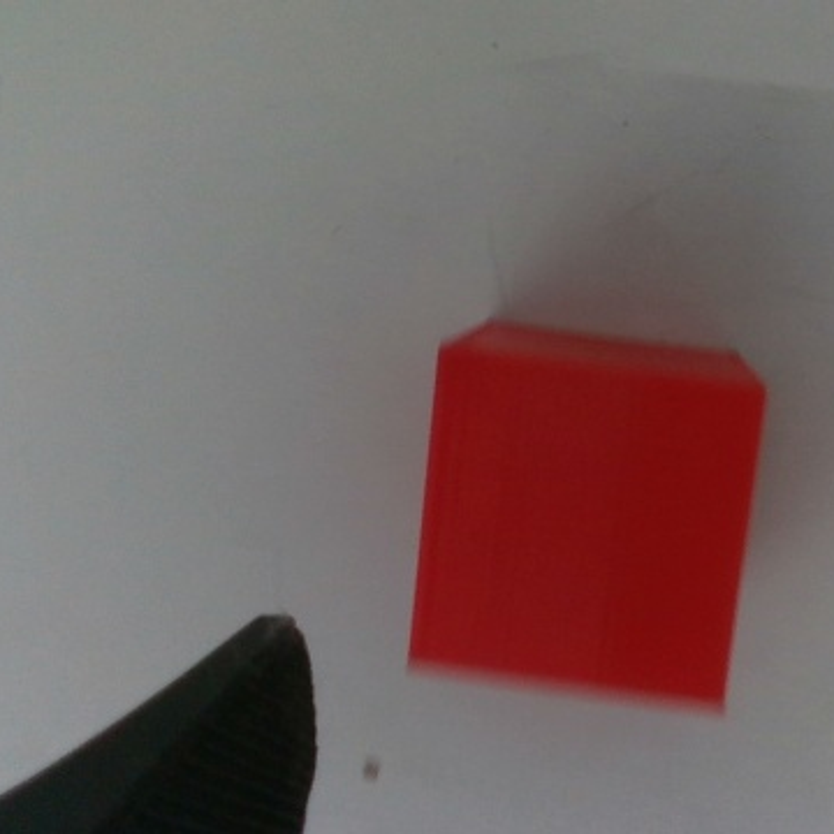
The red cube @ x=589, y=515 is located 2 inches from the end effector's fingertips.
